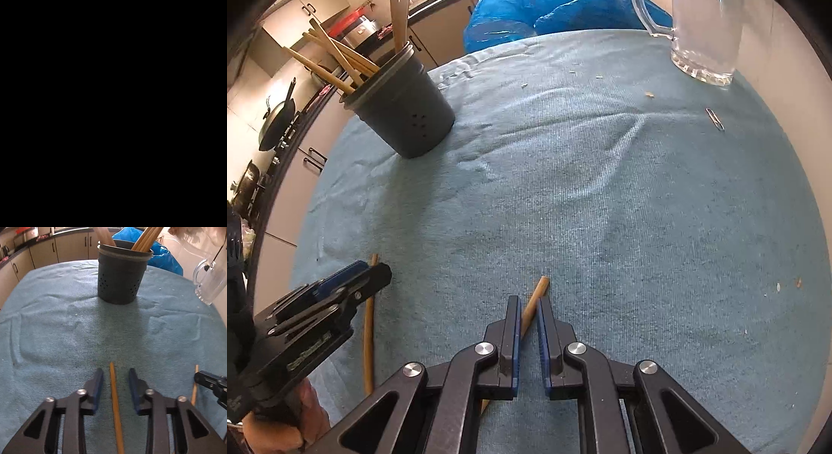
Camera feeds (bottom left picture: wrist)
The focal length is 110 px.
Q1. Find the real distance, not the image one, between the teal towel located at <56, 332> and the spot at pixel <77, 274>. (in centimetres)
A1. 16.6

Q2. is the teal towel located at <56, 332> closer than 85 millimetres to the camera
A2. no

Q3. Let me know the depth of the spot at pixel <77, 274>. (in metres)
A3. 0.218

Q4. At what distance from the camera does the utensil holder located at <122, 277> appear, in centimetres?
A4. 13.1

